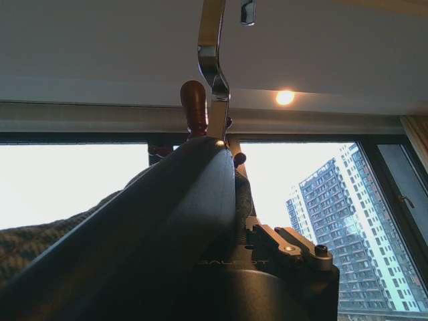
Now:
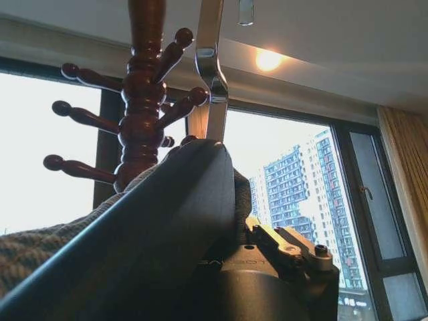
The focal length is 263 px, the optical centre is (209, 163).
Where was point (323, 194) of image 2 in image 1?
[370, 207]
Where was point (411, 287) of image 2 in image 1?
out of view
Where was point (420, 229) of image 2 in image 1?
out of view
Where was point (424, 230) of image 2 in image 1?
out of view
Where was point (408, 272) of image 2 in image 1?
out of view
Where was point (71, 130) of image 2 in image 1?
hidden
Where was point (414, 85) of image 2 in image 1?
out of view
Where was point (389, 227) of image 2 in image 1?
out of view
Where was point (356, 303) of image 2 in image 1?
out of view
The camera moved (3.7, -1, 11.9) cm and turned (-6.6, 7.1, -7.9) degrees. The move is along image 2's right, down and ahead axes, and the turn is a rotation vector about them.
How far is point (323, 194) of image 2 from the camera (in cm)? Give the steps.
Match in image 1: (370, 207)
Lens distortion: small
Corrected for the turn = (370, 207) rotated by (6.6, -7.1, 7.9) degrees = (321, 192)
Parallax in x = 321 − 323 = -2 px, too small to triangulate
Estimated depth ≈ 204.4 cm
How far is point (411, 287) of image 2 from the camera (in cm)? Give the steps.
Match in image 1: out of view, so can't triangulate
Estimated depth ≈ 199.1 cm
